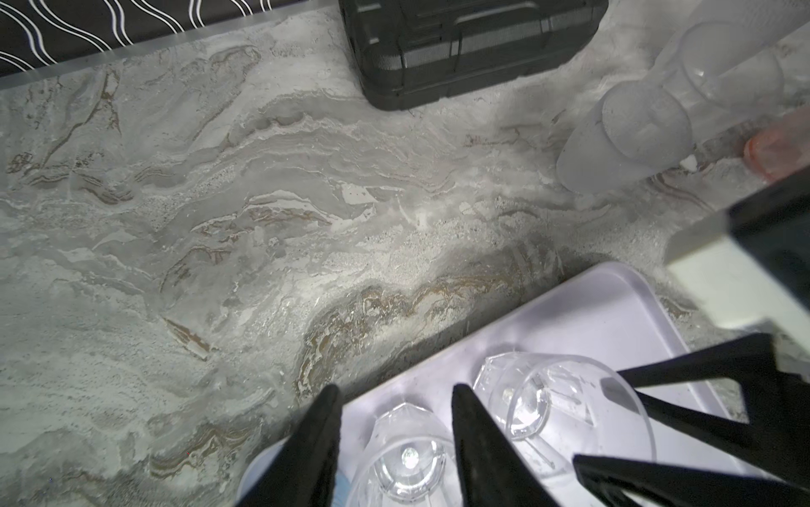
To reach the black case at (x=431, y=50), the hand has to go right.
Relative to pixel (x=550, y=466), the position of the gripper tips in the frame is higher.
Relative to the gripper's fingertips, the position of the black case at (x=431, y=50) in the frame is higher.
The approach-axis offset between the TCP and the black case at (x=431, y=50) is 9 inches.
